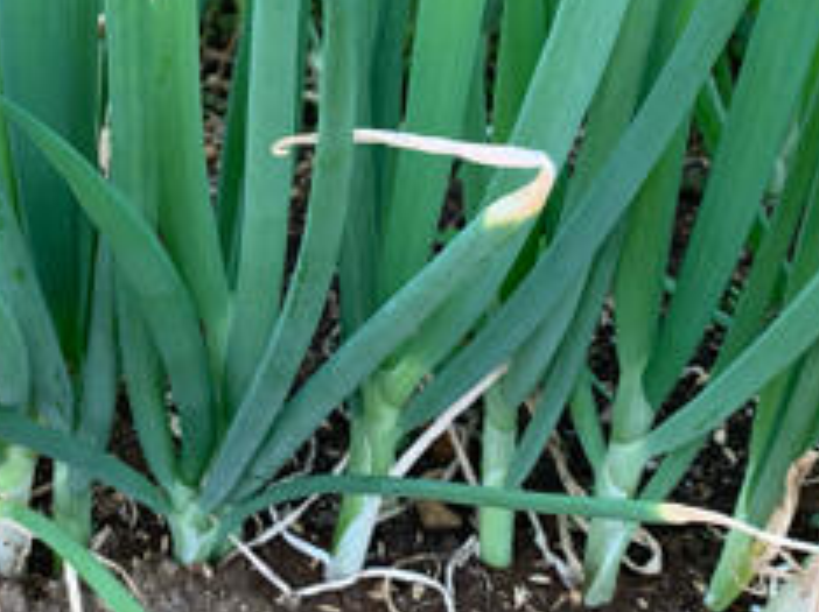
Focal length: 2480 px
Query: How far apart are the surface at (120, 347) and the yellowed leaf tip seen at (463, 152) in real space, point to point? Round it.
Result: 12cm
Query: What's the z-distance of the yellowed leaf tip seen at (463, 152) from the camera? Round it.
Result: 42cm
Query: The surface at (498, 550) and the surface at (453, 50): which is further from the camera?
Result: the surface at (498, 550)
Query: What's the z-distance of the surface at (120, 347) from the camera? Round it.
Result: 51cm
